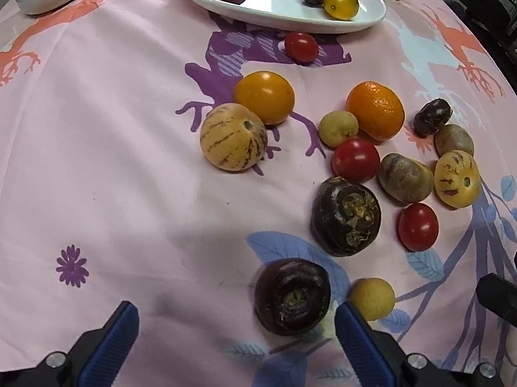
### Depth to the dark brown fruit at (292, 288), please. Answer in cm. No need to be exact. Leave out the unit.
14

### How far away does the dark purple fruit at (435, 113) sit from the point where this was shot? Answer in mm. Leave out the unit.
169

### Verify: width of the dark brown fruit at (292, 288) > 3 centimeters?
Yes

